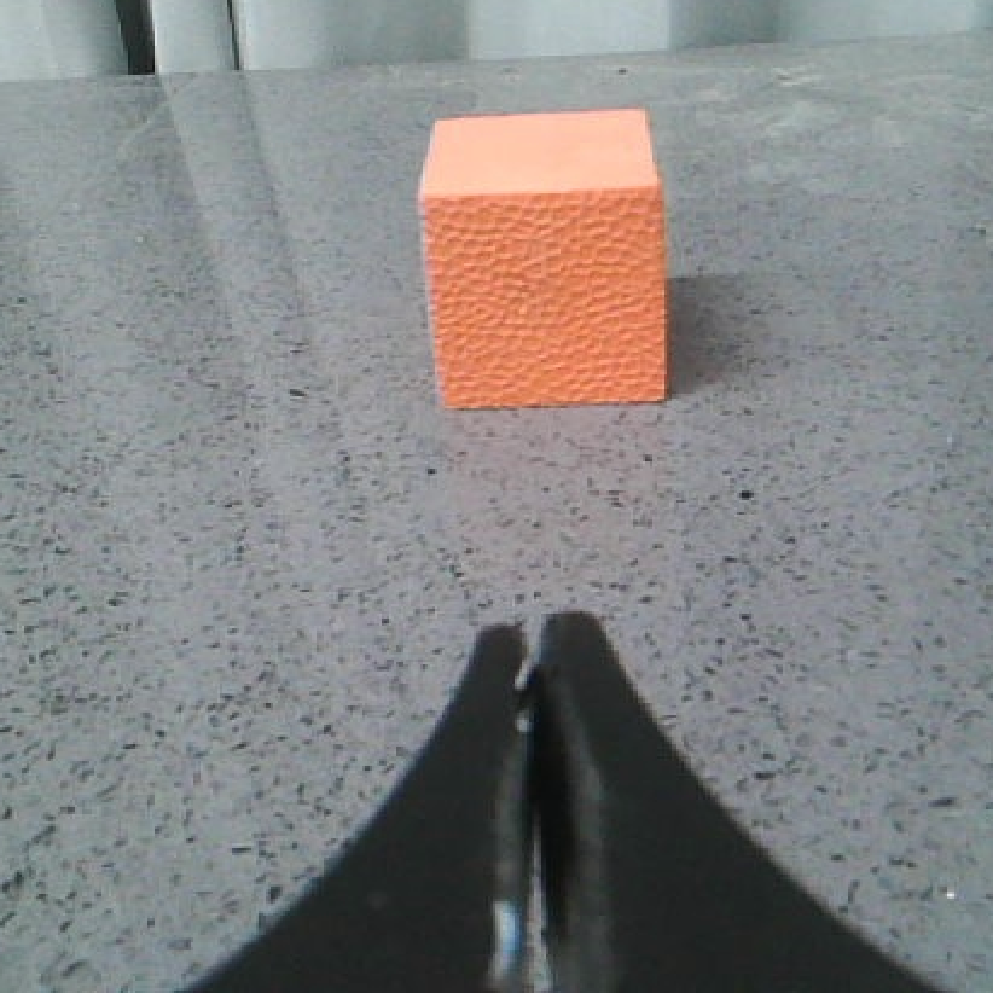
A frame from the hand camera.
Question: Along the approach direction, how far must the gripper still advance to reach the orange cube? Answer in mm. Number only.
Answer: 185

